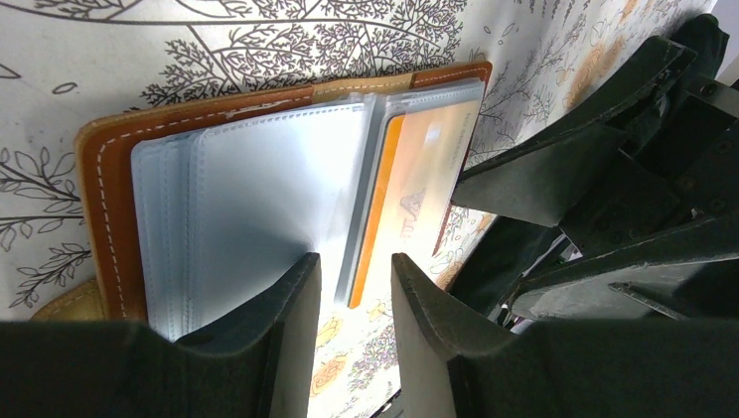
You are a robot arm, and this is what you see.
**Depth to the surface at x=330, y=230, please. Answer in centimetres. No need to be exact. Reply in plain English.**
The camera is separated from the surface at x=330, y=230 by 15 cm.

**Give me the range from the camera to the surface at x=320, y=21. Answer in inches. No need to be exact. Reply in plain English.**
The surface at x=320, y=21 has a depth from the camera of 4 in.

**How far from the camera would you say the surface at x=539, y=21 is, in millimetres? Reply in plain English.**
The surface at x=539, y=21 lies at roughly 198 mm from the camera.

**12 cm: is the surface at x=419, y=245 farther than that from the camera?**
yes

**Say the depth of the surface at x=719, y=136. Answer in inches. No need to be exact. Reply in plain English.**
The surface at x=719, y=136 lies at roughly 7 in from the camera.

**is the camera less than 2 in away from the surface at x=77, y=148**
no

